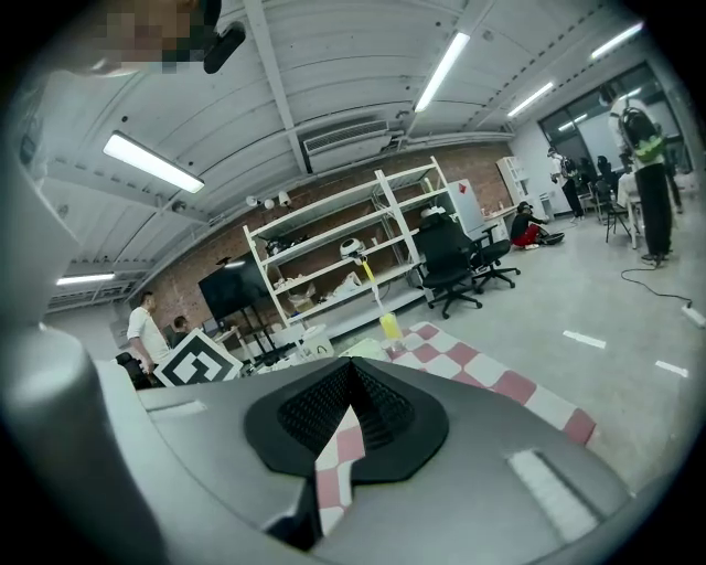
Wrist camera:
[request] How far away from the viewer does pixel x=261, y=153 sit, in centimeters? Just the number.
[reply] 182.0
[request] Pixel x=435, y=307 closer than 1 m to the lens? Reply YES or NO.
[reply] NO
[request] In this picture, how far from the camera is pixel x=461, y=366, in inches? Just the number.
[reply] 13.7
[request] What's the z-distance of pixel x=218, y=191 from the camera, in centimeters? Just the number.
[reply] 203.3
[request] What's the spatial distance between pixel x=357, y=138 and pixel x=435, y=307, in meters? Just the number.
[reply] 2.557
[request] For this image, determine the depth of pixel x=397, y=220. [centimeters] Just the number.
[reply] 211.3
